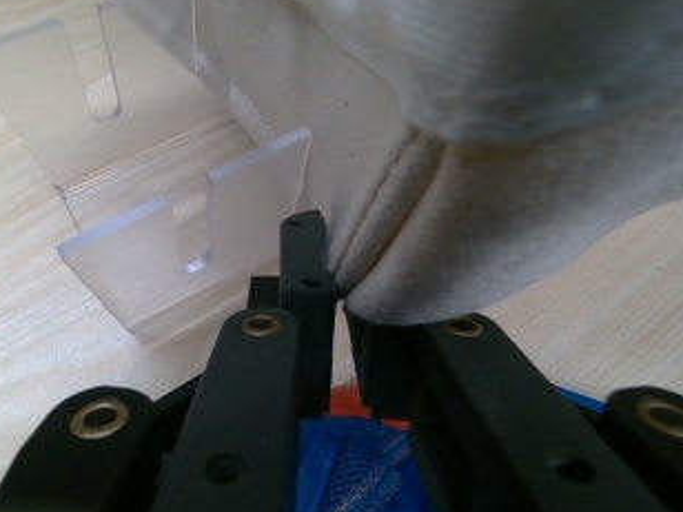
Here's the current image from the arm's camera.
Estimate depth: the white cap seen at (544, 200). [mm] 61 mm
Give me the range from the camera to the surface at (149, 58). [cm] 15.1 cm
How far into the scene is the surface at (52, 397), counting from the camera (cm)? 14.6 cm
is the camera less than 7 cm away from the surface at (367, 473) no
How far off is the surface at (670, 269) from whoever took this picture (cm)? 20.6 cm
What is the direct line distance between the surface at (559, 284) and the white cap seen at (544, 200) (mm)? 147 mm
